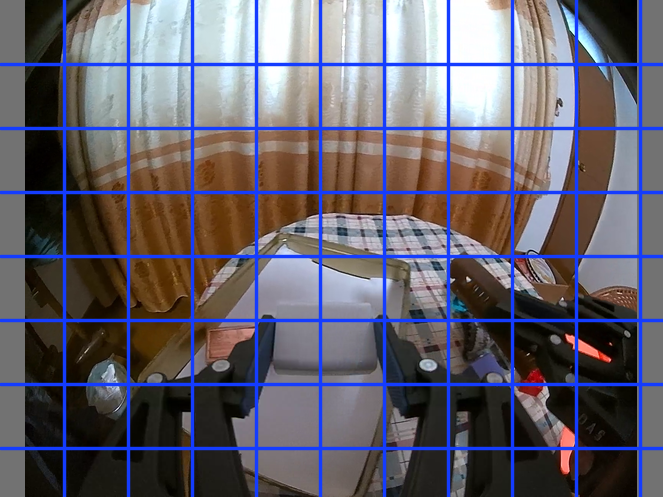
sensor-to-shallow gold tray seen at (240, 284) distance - 27.6cm
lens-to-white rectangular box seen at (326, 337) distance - 11.1cm
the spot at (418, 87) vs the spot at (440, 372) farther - The spot at (418, 87)
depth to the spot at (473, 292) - 12.2cm
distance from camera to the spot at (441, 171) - 61.8cm
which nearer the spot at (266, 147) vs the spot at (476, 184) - The spot at (266, 147)
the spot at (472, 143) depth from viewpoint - 58.7cm
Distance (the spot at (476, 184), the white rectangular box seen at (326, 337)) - 90.2cm
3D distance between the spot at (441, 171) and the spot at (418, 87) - 26.9cm
